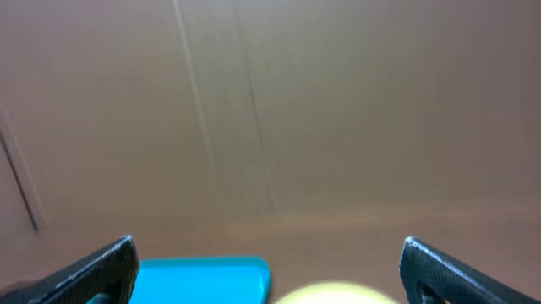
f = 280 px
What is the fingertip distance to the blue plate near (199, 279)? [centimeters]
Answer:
approximately 44.2 centimeters
